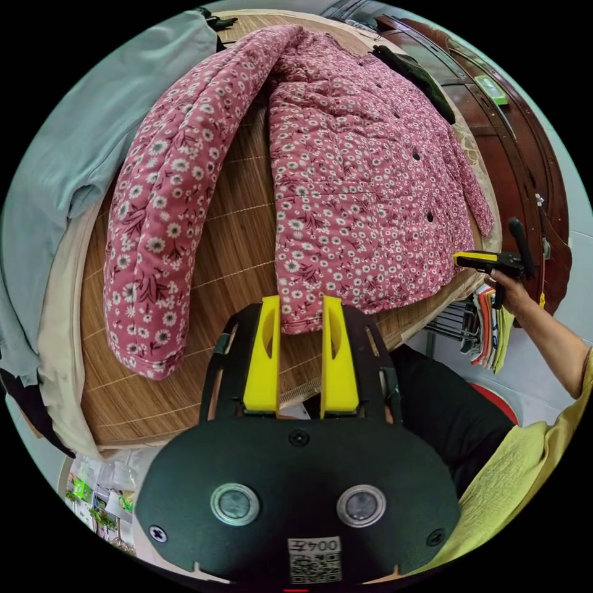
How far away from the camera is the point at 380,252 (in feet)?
0.722

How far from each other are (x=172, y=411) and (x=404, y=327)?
1.397 ft

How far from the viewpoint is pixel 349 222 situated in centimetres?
19.3

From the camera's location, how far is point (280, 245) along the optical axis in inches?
6.82

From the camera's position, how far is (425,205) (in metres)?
0.241

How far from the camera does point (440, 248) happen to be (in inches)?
10.70

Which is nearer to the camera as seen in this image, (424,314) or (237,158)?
(237,158)

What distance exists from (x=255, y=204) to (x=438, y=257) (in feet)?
1.106

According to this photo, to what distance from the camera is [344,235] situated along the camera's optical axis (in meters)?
0.191

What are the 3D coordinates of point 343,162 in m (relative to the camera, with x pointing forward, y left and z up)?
(0.183, -0.058, 0.184)

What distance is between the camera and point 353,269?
0.202 m

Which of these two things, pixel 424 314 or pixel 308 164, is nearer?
pixel 308 164

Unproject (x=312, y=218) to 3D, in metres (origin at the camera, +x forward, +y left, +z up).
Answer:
(0.175, -0.015, 0.089)

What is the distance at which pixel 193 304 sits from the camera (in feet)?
0.594

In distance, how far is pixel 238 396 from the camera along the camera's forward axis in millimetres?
63

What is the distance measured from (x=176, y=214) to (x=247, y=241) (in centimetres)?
10.3

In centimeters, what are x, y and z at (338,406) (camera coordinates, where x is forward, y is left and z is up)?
(6.2, -1.6, -4.2)

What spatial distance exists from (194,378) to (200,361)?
2.7 cm

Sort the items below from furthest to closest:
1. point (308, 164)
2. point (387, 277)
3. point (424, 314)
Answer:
1. point (424, 314)
2. point (387, 277)
3. point (308, 164)

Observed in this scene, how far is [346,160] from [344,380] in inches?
9.95

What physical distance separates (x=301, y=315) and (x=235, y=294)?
0.083 m

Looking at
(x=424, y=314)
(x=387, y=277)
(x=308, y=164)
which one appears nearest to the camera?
(x=308, y=164)

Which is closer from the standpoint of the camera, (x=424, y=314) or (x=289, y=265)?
(x=289, y=265)
